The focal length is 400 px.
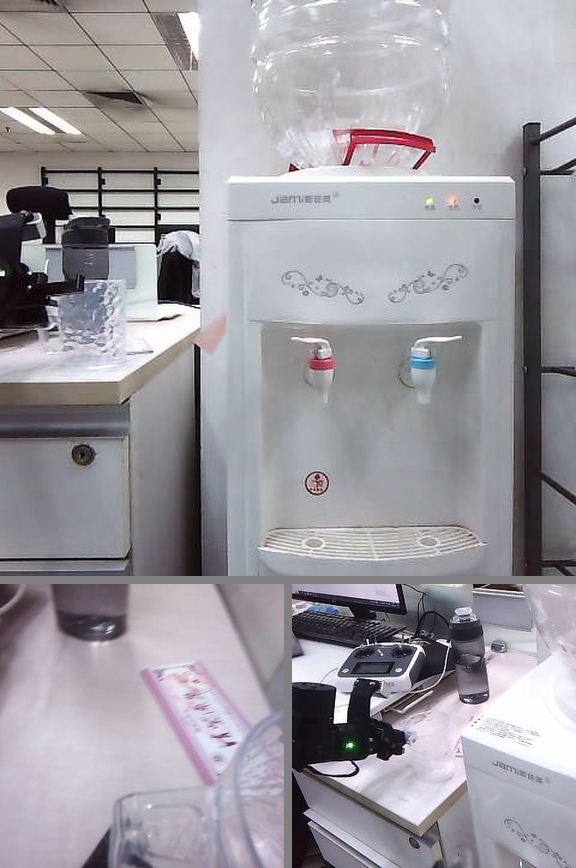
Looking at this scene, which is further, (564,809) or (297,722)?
(297,722)

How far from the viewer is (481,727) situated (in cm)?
42.5

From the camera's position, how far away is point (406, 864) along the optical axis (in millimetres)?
752

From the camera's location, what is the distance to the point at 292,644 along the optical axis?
1.122 metres

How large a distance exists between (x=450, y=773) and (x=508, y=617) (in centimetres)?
52.6

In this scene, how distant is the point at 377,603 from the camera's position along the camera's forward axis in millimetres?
1048

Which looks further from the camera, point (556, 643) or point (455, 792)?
point (455, 792)

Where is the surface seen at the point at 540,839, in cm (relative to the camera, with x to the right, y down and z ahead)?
(11.4, 12.1, 42.0)

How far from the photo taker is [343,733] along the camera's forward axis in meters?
0.608

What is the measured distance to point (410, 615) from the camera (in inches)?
46.63

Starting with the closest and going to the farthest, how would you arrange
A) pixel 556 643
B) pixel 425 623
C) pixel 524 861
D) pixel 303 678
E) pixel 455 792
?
1. pixel 556 643
2. pixel 524 861
3. pixel 455 792
4. pixel 303 678
5. pixel 425 623

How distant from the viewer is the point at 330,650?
1108mm

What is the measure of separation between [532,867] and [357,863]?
1.726 feet

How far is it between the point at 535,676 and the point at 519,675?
1.541ft

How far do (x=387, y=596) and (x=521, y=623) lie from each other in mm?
347

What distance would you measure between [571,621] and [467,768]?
0.208m

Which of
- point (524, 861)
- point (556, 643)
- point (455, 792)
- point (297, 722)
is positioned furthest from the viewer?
point (455, 792)

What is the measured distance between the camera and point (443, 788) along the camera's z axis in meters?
0.664

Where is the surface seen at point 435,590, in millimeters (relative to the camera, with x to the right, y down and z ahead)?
(5, -388, 1133)

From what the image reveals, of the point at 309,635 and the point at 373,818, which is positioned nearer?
the point at 373,818

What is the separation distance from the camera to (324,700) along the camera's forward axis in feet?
1.851

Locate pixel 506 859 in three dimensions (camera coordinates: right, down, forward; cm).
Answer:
(9.0, 16.6, 49.3)

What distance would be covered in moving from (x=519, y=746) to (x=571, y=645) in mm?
112
